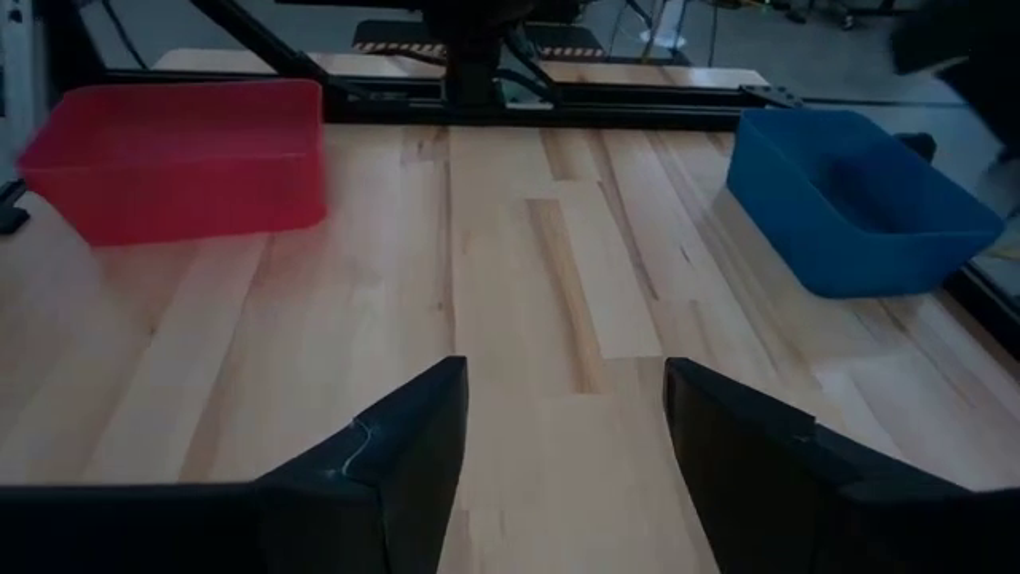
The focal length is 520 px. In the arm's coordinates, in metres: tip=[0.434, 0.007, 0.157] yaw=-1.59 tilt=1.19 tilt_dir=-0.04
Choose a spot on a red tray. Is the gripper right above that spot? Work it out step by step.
Red tray: pixel (193, 188)
Spot straight below the gripper: below the picture
Error right in the picture ~ -0.224 m
Error up in the picture ~ 0.234 m
Picture right, in the arm's axes = (cos(yaw), sin(yaw)) = (cos(-1.59), sin(-1.59)) = (-0.019, -1.000)
Picture up, in the arm's axes = (-sin(yaw), cos(yaw)) = (1.000, -0.019)
Move = error right * picture right + error up * picture up = -0.224 * (-0.019, -1.000) + 0.234 * (1.000, -0.019) = (0.238, 0.220) m
Goal = tip + move = (0.434, 0.007) + (0.238, 0.220) = (0.672, 0.227) m
Length of the move = sqrt(0.238**2 + 0.220**2) = 0.324 m
Lined up (within 0.02 m)? 0.324 >= 0.02, so no
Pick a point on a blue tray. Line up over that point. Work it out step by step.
Blue tray: pixel (909, 236)
Spot straight below the gripper: below the picture
Error right in the picture ~ 0.255 m
Error up in the picture ~ 0.206 m
Picture right, in the arm's axes = (cos(yaw), sin(yaw)) = (cos(-1.59), sin(-1.59)) = (-0.019, -1.000)
Picture up, in the arm's axes = (-sin(yaw), cos(yaw)) = (1.000, -0.019)
Move = error right * picture right + error up * picture up = 0.255 * (-0.019, -1.000) + 0.206 * (1.000, -0.019) = (0.201, -0.259) m
Goal = tip + move = (0.434, 0.007) + (0.201, -0.259) = (0.635, -0.252) m
Length of the move = sqrt(0.201**2 + (-0.259)**2) = 0.328 m
Lined up already (within 0.02 m)? 0.328 >= 0.02, so no
